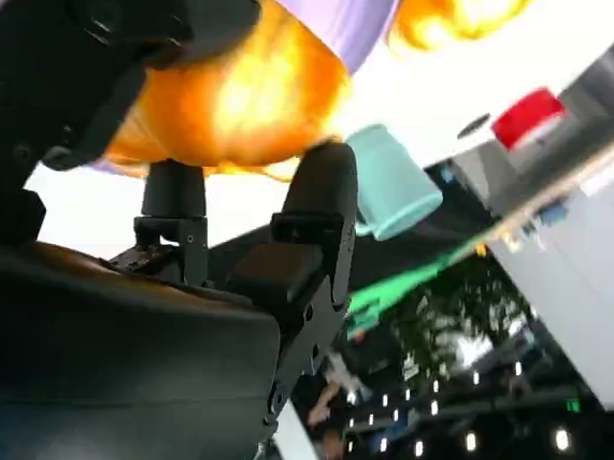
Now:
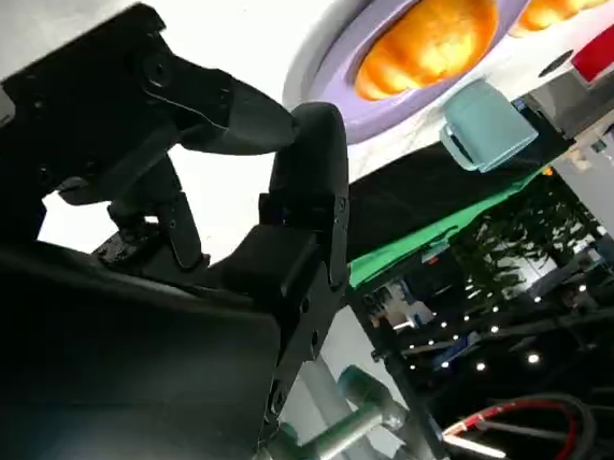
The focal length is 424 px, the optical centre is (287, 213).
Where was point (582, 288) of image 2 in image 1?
[518, 370]
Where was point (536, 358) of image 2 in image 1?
[473, 442]
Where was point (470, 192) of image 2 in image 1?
[391, 264]
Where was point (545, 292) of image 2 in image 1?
[483, 373]
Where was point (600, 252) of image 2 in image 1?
[534, 334]
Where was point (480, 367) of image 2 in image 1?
[418, 448]
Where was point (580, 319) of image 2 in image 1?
[516, 403]
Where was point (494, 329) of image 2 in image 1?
[433, 409]
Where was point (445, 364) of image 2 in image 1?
[384, 445]
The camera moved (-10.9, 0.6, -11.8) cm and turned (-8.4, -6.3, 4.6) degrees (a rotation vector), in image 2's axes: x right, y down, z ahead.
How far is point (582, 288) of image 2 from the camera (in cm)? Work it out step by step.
Match in image 1: (518, 370)
Lens distortion: small
With the camera's turn undone = (518, 370) rotated by (8.4, 6.3, -4.6) degrees = (581, 290)
Shift in y = 290 − 288 = 2 px, too small to triangulate
Depth by eye ≈ 411.7 cm
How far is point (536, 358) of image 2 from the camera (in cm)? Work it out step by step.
Match in image 1: (473, 442)
Lens distortion: small
With the camera's turn undone = (473, 442) rotated by (8.4, 6.3, -4.6) degrees = (533, 361)
Shift in x = 533 − 536 = -3 px, too small to triangulate
Depth by eye ≈ 437.1 cm
